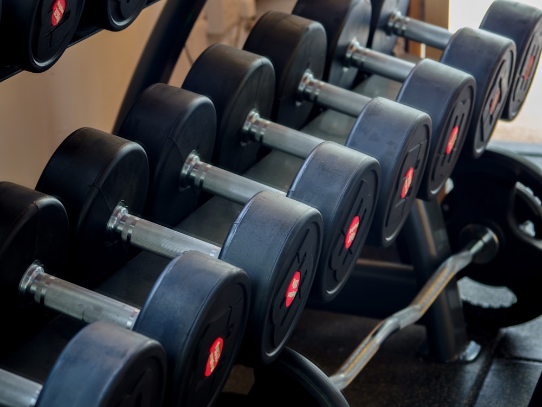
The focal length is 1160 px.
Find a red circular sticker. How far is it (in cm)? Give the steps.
Position in the image: (214, 356)
Edge pixels: (207, 376), (220, 337)
Apparent size = √((220 - 207)² + (376 - 337)²) = 41 px
Real size ≈ 4.0 cm
Depth = focal length × real size / apparent size = 1160 × 4.0 / 41 = 113.2 cm
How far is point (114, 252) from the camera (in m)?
1.277
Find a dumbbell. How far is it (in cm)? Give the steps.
Position in the image: (246, 245)
Edge pixels: (44, 169), (309, 290)
Apparent size = √((309 - 44)² + (290 - 169)²) = 291 px
Real size ≈ 30.3 cm
Depth = focal length × real size / apparent size = 1160 × 30.3 / 291 = 120.8 cm
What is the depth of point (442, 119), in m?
1.433
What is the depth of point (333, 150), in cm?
128.3
